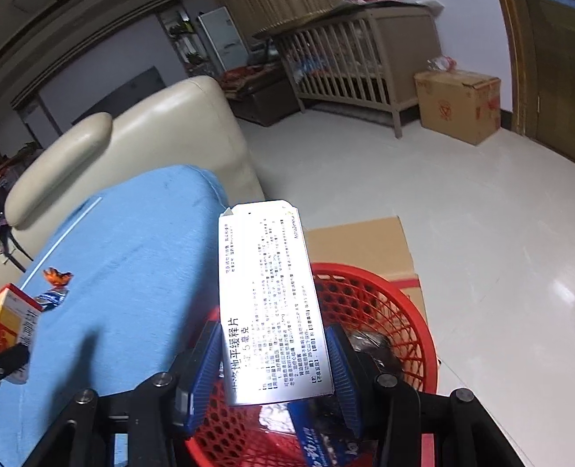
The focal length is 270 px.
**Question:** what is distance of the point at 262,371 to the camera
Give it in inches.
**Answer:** 4.0 in

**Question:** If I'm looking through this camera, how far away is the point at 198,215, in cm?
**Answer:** 35.7 cm

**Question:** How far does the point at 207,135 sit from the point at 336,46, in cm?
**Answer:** 130.7 cm

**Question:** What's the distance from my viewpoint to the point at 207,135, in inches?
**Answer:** 31.9 in

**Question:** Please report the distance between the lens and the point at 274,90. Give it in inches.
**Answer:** 92.4 in

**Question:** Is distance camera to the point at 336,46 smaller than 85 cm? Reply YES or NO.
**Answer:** NO

